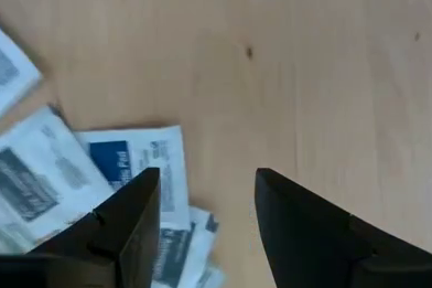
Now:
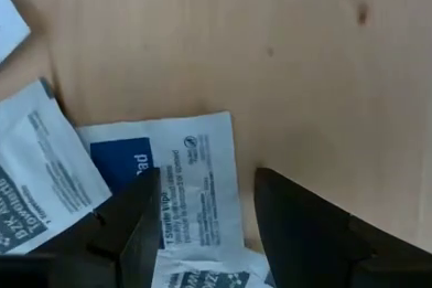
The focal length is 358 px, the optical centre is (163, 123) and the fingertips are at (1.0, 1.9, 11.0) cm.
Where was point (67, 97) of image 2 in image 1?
[67, 114]
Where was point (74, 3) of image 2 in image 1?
[67, 53]
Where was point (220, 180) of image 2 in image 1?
[175, 169]
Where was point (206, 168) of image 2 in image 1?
[165, 161]
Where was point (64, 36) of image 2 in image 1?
[62, 75]
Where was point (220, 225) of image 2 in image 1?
[175, 198]
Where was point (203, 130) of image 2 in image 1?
[163, 137]
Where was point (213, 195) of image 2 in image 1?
[169, 179]
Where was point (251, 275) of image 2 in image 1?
[197, 224]
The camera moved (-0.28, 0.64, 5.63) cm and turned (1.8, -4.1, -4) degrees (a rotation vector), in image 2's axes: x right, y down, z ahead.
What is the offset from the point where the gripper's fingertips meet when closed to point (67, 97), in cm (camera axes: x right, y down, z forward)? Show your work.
In image 1: (67, 114)
Lens distortion: small
Without the rotation = (67, 114) rotated by (-1.8, 4.1, 4) degrees = (94, 120)
Disparity in x = 94 − 67 = 27 px
Pixels from centre = 94 − 163 = -69 px
Depth = (focal length × move right − pixels from centre × move ahead) ÷ disparity = (358 × (-0.28) − (-69) × 5.63) ÷ 27 = (-100.24 − (-388.47)) ÷ 27 = 288.23 ÷ 27 = 10.7 cm
Right of the camera = (x − centre x) × depth ÷ focal length = (67 − 163) × 10.7 ÷ 358 = -2.9 cm
Down from the camera = (y − centre y) × depth ÷ focal length = (97 − 123) × 10.7 ÷ 358 = -0.8 cm
From the fingertips = (right, down, depth) − fingertips = (-2.9, -0.8, 10.7) − (1.0, 1.9, 11.0) = (-3.9, -2.7, -0.3) cm
Between the fingers? no
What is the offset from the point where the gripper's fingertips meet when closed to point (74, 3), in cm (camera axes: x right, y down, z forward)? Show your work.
In image 1: (67, 53)
Lens distortion: small
Without the rotation = (67, 53) rotated by (-1.8, 4.1, 4) degrees = (99, 60)
Disparity in y = 60 − 3 = 57 px
Pixels from centre = 60 − 123 = -63 px
Depth = (focal length × move down − pixels from centre × move ahead) ÷ disparity = (358 × 0.64 − (-63) × 5.63) ÷ 57 = (229.12 − (-354.69)) ÷ 57 = 583.81 ÷ 57 = 10.2 cm
Right of the camera = (x − centre x) × depth ÷ focal length = (74 − 163) × 10.2 ÷ 358 = -2.5 cm
Down from the camera = (y − centre y) × depth ÷ focal length = (3 − 123) × 10.2 ÷ 358 = -3.4 cm
From the fingertips = (right, down, depth) − fingertips = (-2.5, -3.4, 10.2) − (1.0, 1.9, 11.0) = (-3.5, -5.3, -0.8) cm
Between the fingers? no
